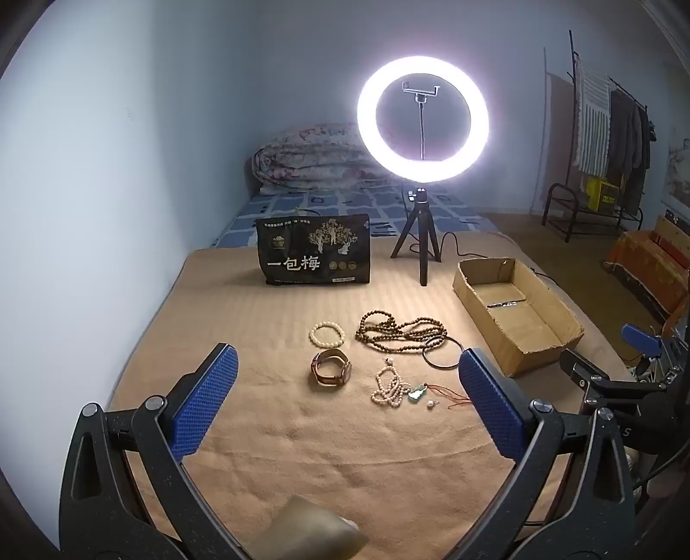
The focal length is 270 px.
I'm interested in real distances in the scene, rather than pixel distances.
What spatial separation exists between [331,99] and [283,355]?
5.067ft

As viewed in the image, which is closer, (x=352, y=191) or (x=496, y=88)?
(x=352, y=191)

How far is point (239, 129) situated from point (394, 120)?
900 mm

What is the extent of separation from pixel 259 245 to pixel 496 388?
20.70 inches

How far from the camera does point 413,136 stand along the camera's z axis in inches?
18.05

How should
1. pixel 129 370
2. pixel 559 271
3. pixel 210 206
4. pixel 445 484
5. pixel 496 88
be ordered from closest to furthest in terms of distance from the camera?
pixel 445 484
pixel 129 370
pixel 210 206
pixel 559 271
pixel 496 88

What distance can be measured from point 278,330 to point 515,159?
2.14m

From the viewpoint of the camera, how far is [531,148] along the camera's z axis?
159.2 centimetres

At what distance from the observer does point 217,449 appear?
256mm

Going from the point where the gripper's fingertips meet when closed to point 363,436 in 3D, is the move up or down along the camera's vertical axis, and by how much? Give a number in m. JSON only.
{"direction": "down", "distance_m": 0.169}

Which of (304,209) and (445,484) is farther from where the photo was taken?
(304,209)

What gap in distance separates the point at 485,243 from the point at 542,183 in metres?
1.78

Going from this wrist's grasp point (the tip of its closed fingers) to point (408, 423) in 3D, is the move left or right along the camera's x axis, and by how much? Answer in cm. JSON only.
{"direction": "right", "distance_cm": 8.0}

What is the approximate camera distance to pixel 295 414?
1.030 feet

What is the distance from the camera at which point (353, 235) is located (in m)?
0.53

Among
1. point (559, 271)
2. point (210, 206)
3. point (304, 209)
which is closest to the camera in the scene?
point (210, 206)

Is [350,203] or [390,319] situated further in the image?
[350,203]

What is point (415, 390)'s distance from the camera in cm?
33.7

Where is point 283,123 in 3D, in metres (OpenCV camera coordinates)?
(-0.388, -0.930, 1.445)

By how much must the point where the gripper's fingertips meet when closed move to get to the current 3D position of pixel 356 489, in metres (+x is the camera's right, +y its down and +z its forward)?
(0.012, 0.210, 0.094)

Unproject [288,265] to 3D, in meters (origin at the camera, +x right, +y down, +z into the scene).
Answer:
(-0.121, -0.014, 0.550)

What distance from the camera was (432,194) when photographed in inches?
47.36

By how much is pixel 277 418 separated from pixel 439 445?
0.693 ft

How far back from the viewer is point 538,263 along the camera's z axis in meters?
1.24

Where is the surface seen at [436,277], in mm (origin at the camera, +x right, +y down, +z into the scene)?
(203, 12, 577)

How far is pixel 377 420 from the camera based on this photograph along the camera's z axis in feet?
0.99

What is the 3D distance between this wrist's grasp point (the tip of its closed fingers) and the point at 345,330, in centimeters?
32.5
